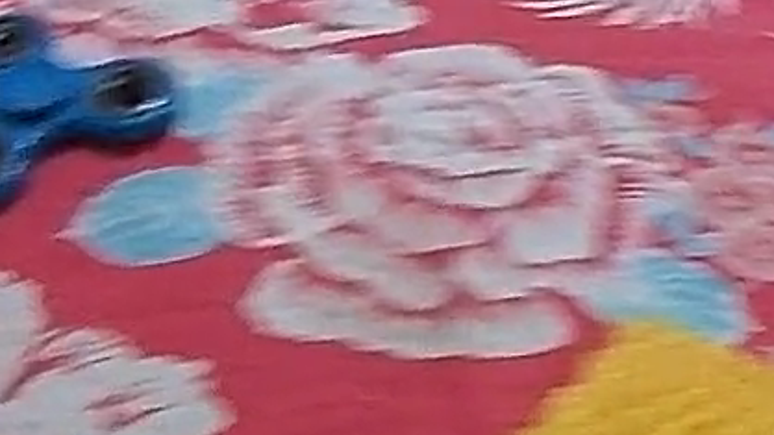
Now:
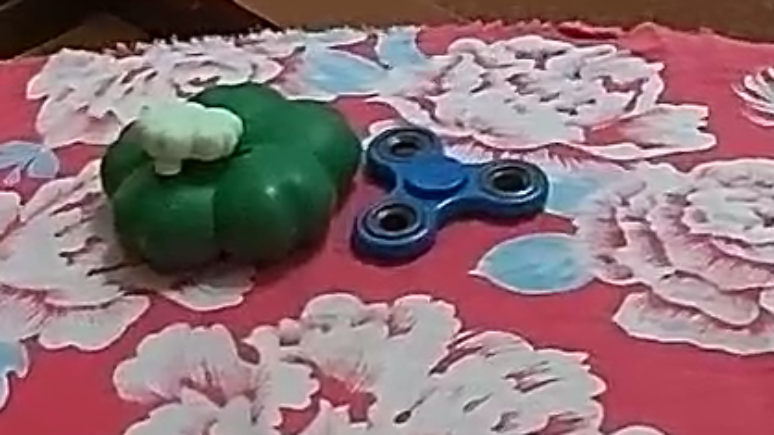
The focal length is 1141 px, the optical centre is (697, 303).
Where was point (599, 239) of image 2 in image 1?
[238, 175]
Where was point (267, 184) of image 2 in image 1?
out of view
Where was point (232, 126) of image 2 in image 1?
out of view
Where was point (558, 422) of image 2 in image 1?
out of view
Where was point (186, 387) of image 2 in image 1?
out of view
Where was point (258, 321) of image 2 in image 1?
out of view
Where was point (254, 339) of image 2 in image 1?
out of view
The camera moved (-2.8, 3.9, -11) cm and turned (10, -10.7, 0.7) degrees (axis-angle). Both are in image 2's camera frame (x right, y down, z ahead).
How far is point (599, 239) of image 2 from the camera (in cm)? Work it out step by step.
In image 1: (238, 175)
Lens distortion: too large to triangulate
Depth ≈ 39.2 cm
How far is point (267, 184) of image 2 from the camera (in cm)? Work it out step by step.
In image 1: out of view, so can't triangulate
Depth ≈ 35.5 cm
